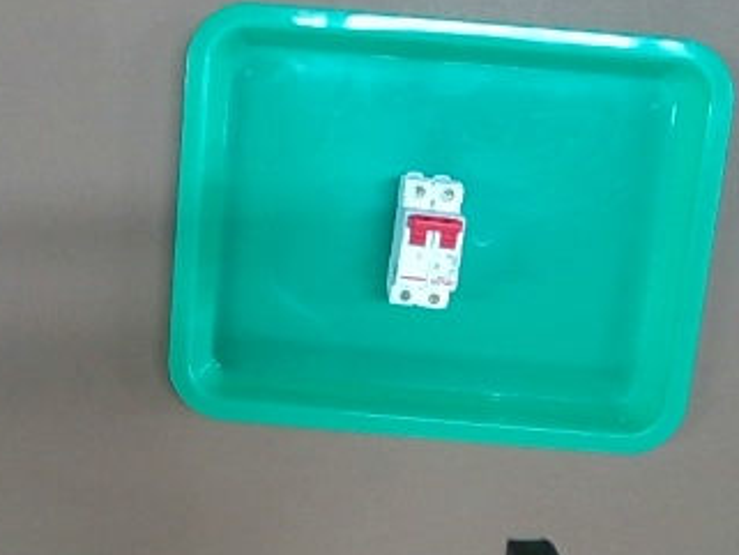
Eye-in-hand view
The estimated width of the green tray is 33cm.
The camera sees the green tray at a depth of 58cm.
